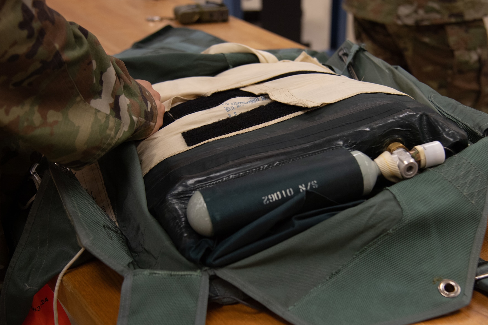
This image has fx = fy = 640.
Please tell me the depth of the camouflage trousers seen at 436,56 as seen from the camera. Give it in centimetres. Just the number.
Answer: 151.9
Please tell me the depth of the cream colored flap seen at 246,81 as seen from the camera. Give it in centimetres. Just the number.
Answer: 95.5
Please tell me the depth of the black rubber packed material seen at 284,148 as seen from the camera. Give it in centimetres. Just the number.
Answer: 81.8
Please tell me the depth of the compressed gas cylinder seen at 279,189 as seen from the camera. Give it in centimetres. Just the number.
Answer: 74.7
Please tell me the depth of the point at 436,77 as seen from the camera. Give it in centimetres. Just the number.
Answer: 156.7
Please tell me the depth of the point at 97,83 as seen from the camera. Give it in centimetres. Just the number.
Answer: 78.1
